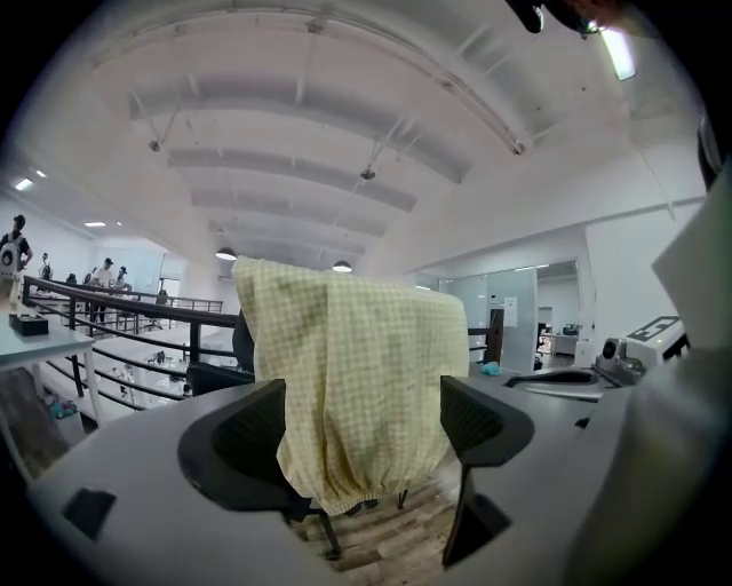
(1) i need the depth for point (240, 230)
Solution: 422 cm
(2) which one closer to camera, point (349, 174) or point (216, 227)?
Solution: Point (349, 174)
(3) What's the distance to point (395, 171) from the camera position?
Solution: 271 cm
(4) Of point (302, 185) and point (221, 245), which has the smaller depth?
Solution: Point (302, 185)
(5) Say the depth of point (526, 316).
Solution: 293 cm
